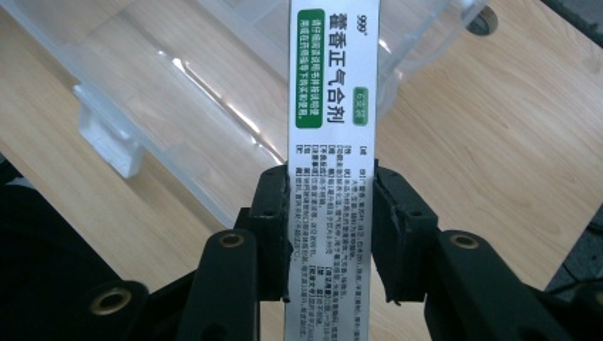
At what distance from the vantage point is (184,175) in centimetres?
23.5

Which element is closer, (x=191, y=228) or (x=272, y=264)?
(x=272, y=264)

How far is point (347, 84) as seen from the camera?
0.097m

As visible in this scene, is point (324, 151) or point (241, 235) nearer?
point (241, 235)

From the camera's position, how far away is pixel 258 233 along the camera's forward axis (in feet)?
0.250

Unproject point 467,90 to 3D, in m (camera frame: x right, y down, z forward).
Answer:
(0.205, -0.100, 0.377)

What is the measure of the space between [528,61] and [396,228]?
0.441 metres

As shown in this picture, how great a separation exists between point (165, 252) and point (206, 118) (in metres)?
0.149

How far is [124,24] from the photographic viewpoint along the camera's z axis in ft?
1.183

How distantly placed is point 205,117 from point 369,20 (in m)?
0.280

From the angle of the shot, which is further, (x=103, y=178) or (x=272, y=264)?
(x=103, y=178)

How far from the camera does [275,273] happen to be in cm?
7.9

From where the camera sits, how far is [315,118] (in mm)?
98

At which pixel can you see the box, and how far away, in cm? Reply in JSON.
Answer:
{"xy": [332, 142], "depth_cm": 9.8}

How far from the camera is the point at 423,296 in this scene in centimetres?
8.0

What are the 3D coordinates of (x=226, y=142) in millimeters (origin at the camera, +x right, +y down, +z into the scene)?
(-81, -32, 341)

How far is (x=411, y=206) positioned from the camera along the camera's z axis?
0.080 meters

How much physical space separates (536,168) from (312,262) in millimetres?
383
